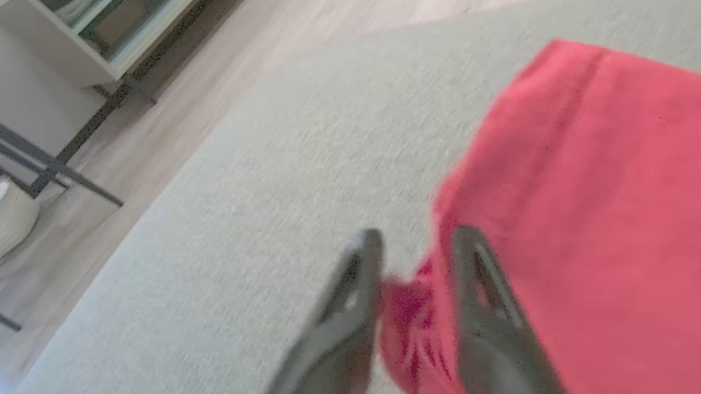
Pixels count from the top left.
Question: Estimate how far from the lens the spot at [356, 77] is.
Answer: 42.5 cm

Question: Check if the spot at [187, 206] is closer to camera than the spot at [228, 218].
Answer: no

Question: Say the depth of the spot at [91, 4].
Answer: 193.5 cm

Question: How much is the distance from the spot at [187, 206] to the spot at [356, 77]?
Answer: 17.1 cm

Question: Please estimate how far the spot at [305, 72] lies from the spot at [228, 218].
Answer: 17.7 cm

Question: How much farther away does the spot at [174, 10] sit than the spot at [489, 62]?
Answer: 168.8 cm

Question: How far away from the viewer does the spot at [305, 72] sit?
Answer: 50.2 cm

